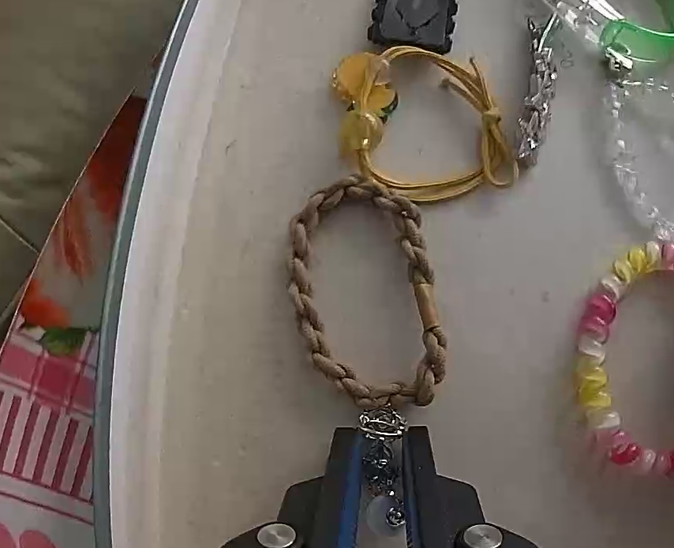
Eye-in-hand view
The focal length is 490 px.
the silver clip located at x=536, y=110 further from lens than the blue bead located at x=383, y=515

yes

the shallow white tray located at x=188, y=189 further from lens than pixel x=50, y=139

no

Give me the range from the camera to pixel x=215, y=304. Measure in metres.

about 0.136 m

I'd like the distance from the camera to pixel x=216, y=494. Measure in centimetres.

about 12.5 cm

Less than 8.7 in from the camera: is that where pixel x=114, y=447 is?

yes

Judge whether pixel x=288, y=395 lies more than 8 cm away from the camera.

yes

